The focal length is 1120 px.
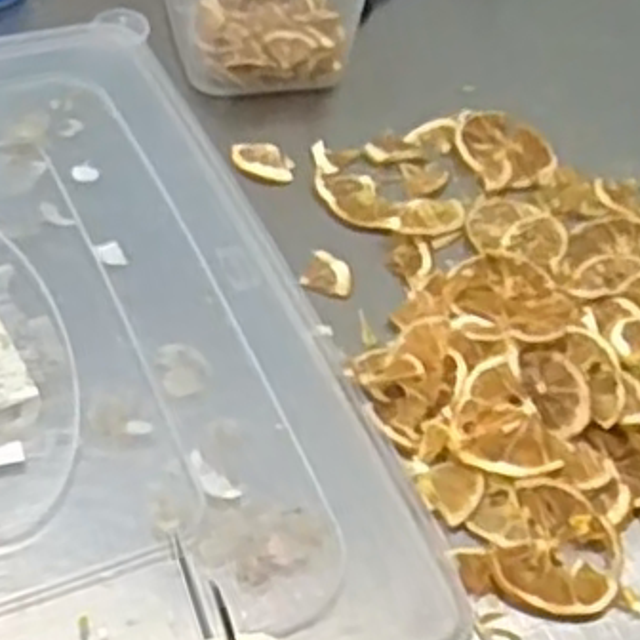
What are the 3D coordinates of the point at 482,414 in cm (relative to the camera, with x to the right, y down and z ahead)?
(6.0, 3.5, 43.1)

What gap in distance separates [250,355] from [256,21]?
190mm

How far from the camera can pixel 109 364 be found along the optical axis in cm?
42.7

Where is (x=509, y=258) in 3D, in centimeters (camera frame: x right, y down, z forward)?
(8.0, -2.6, 49.5)

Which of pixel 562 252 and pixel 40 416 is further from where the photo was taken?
pixel 562 252

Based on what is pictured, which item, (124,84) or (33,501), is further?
(124,84)

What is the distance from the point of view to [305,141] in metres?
0.54

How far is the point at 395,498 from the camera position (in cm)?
41.2

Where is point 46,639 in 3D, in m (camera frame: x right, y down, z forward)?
(-0.091, 0.106, 0.362)

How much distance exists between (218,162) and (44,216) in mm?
87

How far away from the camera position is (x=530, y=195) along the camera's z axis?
53.3 centimetres

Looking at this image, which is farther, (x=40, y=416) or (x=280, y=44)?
(x=280, y=44)

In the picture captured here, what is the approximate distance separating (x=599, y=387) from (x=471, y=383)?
0.05 m

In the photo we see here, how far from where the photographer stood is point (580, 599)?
1.322 feet

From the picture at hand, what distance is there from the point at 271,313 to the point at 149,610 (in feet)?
0.45

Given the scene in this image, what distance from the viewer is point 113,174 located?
1.603 feet

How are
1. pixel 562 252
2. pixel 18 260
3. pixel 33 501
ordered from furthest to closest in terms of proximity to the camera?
pixel 562 252
pixel 18 260
pixel 33 501

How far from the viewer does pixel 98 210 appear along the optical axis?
1.556 ft

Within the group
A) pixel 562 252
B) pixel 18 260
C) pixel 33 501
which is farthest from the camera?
pixel 562 252

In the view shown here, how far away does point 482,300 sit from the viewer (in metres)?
0.48

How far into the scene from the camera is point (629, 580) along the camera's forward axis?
412mm

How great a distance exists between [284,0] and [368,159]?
0.326 ft

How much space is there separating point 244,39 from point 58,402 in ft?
0.71
